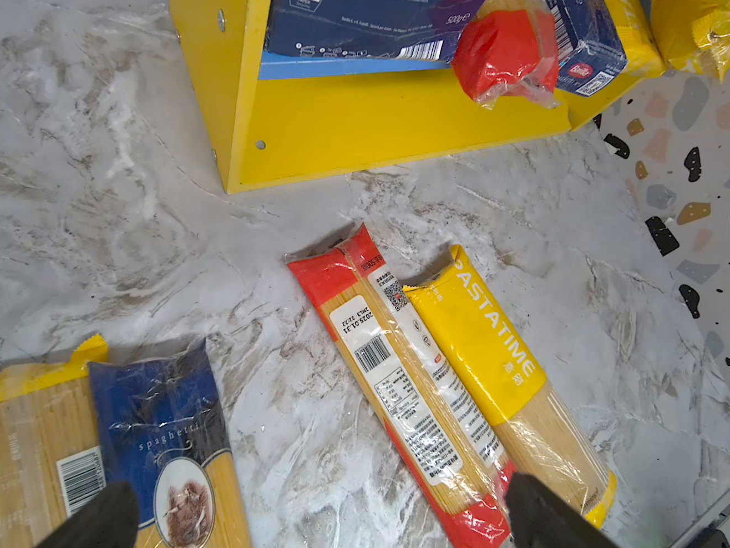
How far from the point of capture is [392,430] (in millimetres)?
324

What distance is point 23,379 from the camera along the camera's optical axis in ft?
0.720

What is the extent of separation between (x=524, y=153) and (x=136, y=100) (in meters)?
0.461

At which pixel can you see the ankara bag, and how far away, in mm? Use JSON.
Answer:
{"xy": [175, 459], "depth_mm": 238}

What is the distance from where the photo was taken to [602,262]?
0.522m

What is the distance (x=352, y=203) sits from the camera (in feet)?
1.292

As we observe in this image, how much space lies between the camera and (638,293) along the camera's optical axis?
531mm

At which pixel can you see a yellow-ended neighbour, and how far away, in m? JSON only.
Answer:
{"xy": [25, 459], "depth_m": 0.205}

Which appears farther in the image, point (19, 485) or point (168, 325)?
point (168, 325)

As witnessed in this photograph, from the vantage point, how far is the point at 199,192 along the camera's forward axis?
33.0 cm

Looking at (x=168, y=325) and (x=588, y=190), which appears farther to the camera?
(x=588, y=190)

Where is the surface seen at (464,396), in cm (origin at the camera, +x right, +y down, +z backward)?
(8.7, 10.5, -34.7)

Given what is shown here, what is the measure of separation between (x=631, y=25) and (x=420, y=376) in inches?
12.82

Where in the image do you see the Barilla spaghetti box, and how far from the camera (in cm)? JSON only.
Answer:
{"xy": [588, 43], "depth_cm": 29.4}

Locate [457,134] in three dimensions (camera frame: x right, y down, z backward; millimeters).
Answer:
(107, -154, -470)

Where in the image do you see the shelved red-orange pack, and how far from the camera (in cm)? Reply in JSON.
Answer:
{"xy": [505, 56], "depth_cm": 26.6}

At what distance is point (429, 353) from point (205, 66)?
29.6 cm

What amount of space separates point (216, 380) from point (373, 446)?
0.481 feet

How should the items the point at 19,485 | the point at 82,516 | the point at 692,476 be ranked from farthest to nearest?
the point at 692,476, the point at 19,485, the point at 82,516

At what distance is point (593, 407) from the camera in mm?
443

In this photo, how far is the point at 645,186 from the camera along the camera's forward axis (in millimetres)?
641
